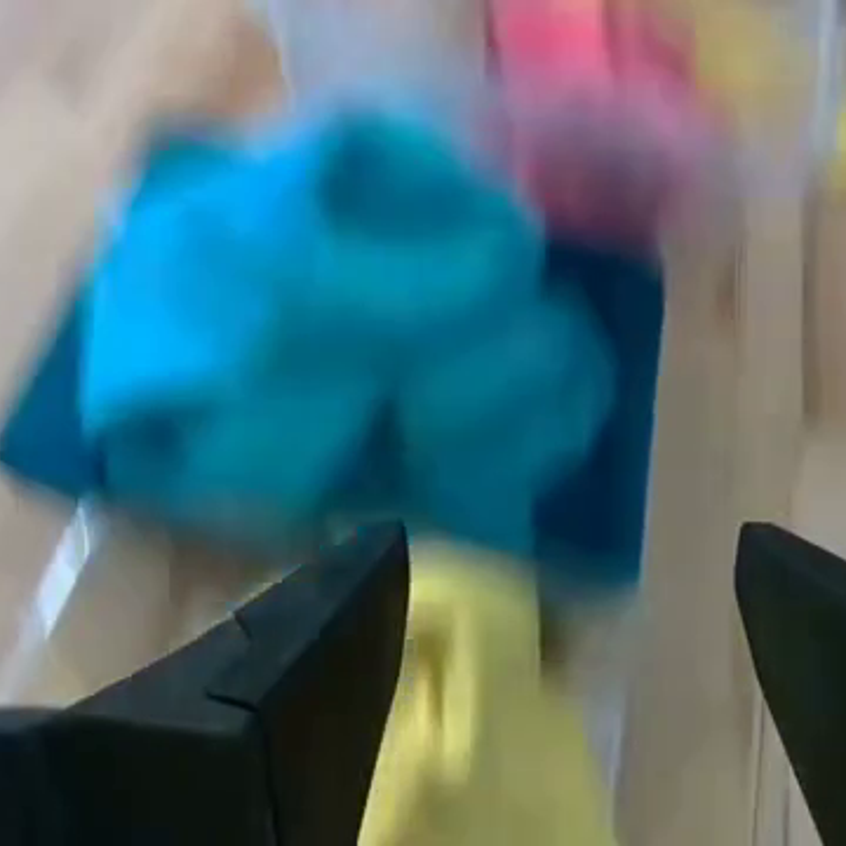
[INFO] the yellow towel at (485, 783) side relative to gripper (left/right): left
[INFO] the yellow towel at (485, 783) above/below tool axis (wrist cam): down: 14 centimetres
